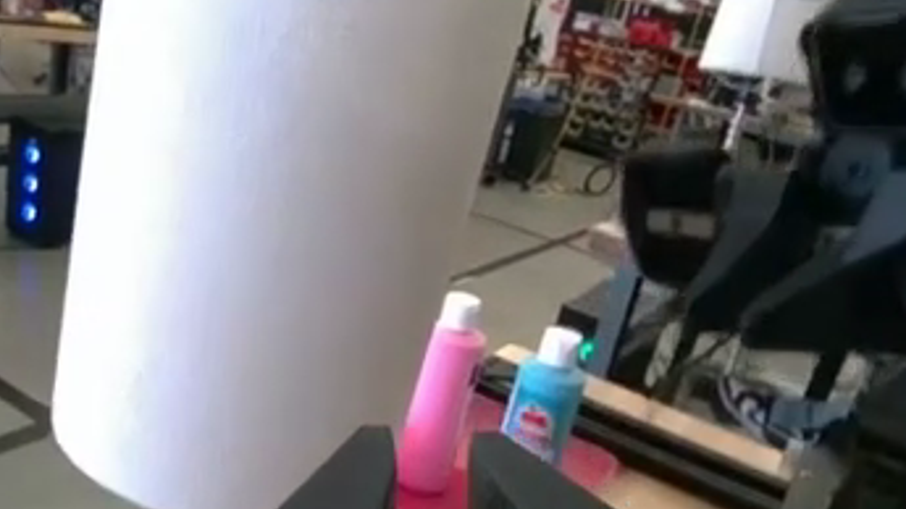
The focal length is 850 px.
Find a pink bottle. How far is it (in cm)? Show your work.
Position in the image: (437, 421)
Edges: (418, 493), (469, 294)
Size in pixels = √((469 − 418)² + (493 − 294)²) = 205 px
Real size ≈ 17.0 cm
Depth = focal length × real size ÷ size in pixels = 850 × 17.0 ÷ 205 = 70.5 cm
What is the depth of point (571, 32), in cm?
562.3
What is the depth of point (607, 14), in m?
5.54
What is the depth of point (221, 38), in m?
0.27
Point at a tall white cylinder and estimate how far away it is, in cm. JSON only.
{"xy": [313, 9], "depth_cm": 25.9}
